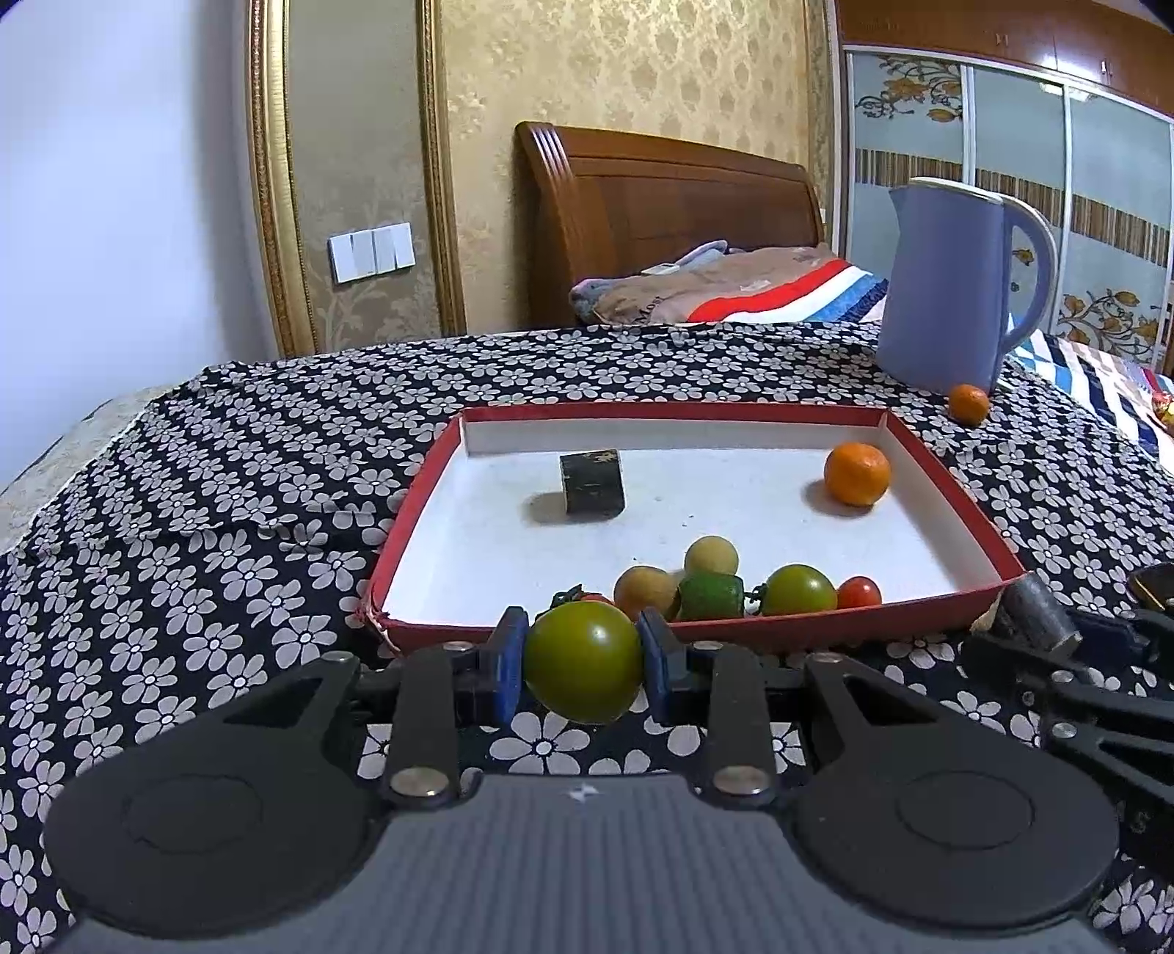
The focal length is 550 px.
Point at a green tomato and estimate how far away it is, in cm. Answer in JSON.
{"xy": [584, 665], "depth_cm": 12.9}
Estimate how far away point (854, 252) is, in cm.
305.3
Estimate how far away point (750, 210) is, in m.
1.793
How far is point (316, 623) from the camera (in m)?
0.251
